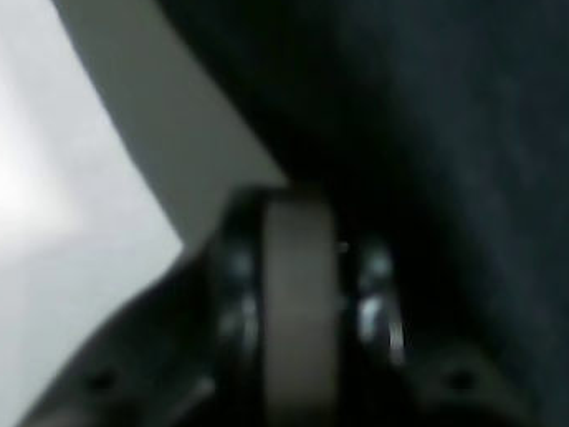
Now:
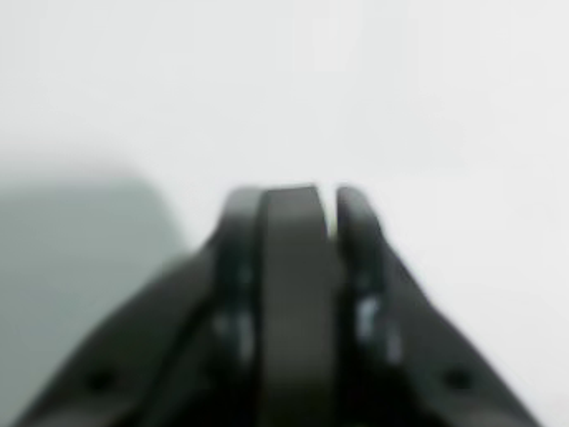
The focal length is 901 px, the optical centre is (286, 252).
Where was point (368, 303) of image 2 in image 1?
on the gripper
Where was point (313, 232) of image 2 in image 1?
on the gripper
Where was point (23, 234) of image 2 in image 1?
out of view
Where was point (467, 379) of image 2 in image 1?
on the gripper
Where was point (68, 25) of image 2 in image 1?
out of view
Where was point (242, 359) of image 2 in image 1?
on the gripper
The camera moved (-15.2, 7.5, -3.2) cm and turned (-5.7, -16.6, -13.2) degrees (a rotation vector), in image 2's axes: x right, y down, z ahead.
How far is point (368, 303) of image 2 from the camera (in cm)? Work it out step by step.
Match in image 1: it moves with the camera, so can't triangulate
Depth by eye ≈ 9.5 cm
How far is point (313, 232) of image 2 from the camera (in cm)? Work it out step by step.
Match in image 1: it moves with the camera, so can't triangulate
Depth by eye ≈ 10.3 cm
